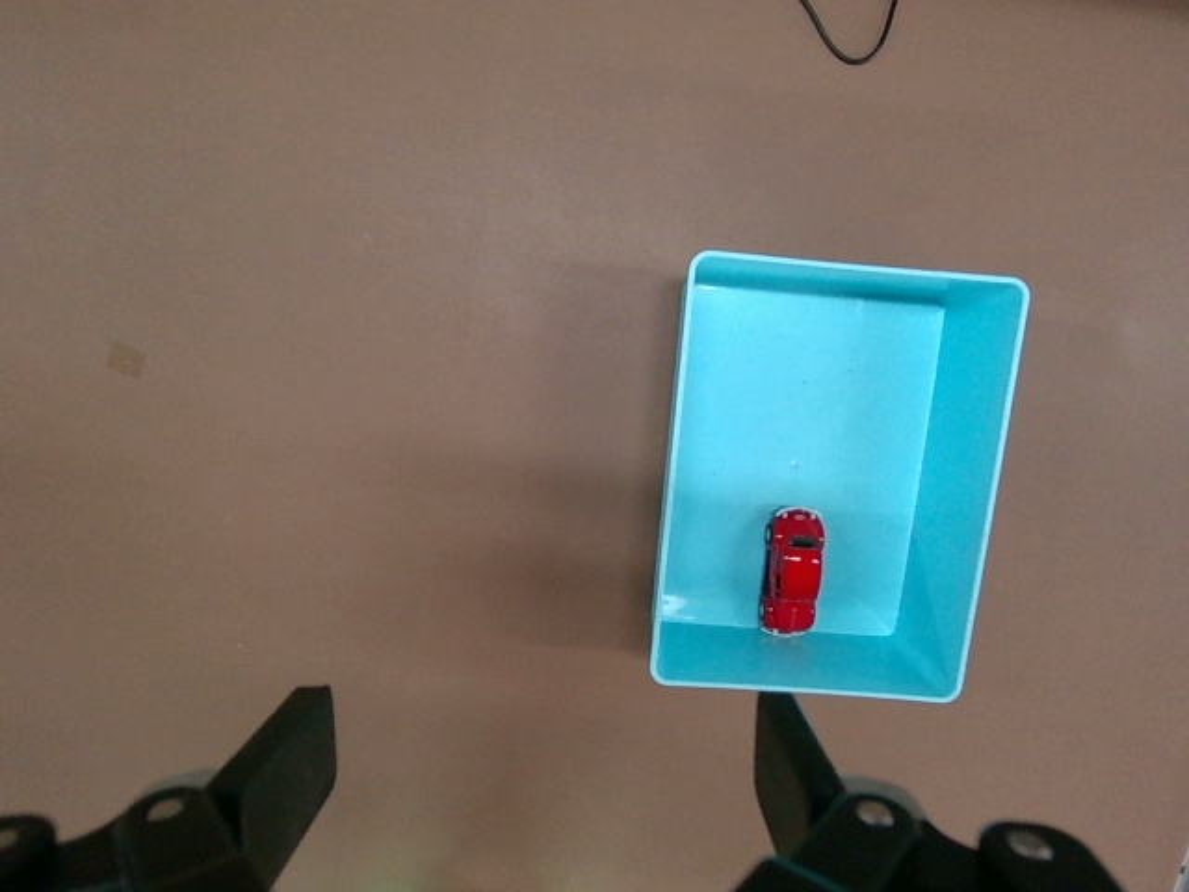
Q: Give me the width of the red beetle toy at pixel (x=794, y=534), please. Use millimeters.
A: Approximately 45 millimeters.
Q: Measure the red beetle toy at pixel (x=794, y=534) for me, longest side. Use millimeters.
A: Approximately 109 millimeters.
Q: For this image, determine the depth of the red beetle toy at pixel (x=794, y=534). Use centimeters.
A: Approximately 59.4 centimeters.
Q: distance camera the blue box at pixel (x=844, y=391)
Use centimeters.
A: Approximately 60.8 centimeters.
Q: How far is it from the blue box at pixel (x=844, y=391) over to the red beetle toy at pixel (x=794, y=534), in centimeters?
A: Approximately 12.9 centimeters.
